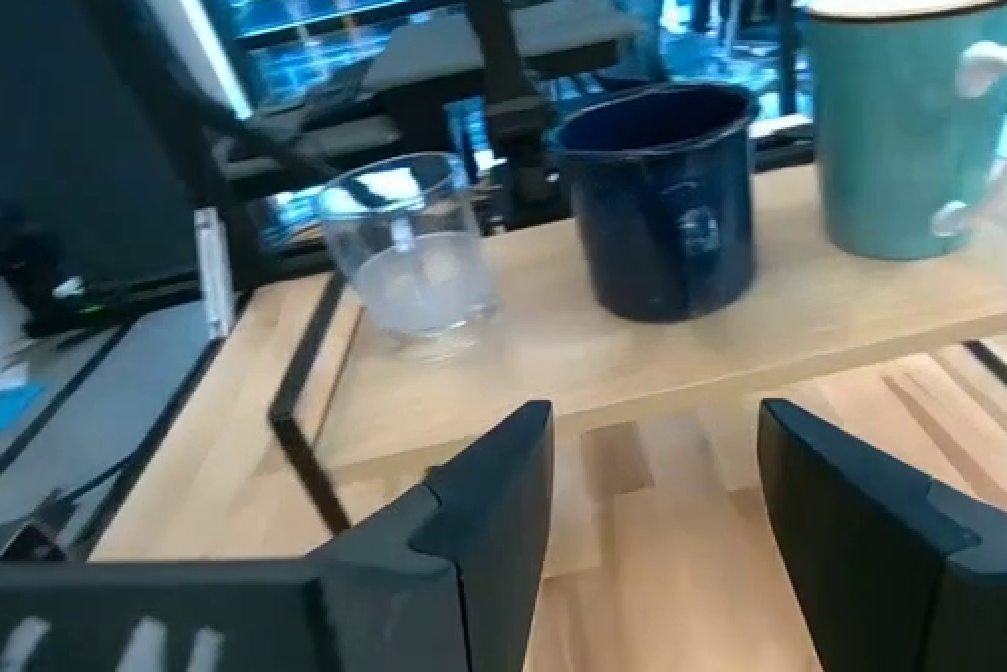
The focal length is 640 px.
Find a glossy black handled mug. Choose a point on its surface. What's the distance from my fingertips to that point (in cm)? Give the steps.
Where the fingertips would meet: at (663, 425), depth ≈ 10.9 cm
Glossy black handled mug: at (655, 149), depth ≈ 26.0 cm
Ahead = object depth - fingertip depth = 26.0 - 10.9 = 15.1 cm
Right of the fingertips ≈ 1.1 cm
Down from the fingertips ≈ -8.6 cm
Distance = √(ahead² + right² + down²) = √(15.1² + 1.1² + (-8.6)²) = 17.4 cm
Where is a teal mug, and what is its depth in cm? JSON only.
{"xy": [914, 34], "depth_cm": 25.7}
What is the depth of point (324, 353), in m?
0.30
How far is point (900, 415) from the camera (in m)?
0.44
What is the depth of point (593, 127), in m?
0.34
